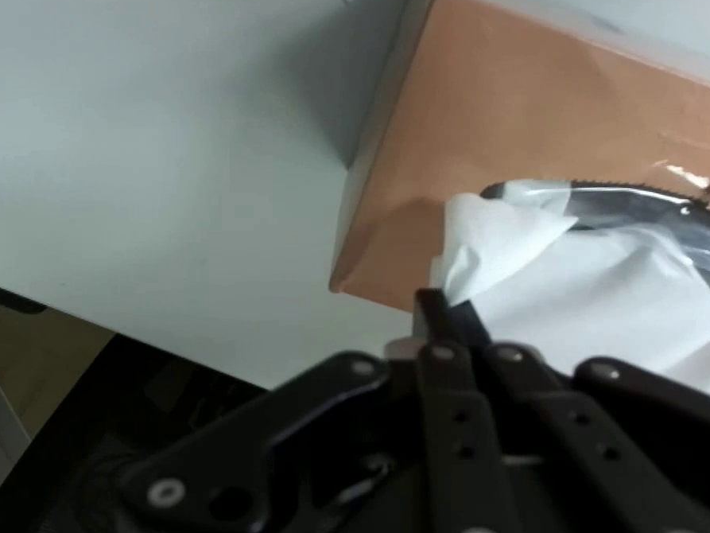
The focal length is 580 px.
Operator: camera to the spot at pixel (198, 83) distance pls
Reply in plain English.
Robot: The spot at pixel (198, 83) appears at a camera distance of 12.5 in.
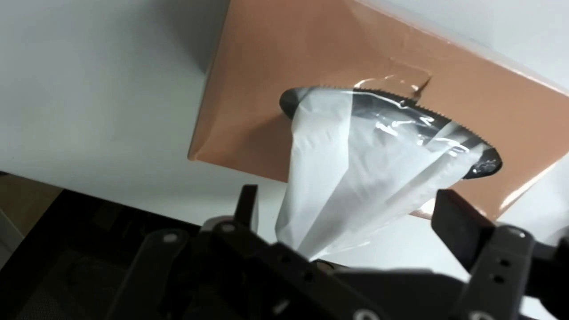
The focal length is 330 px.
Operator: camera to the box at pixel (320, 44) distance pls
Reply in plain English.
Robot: The box at pixel (320, 44) appears at a camera distance of 6.3 in.
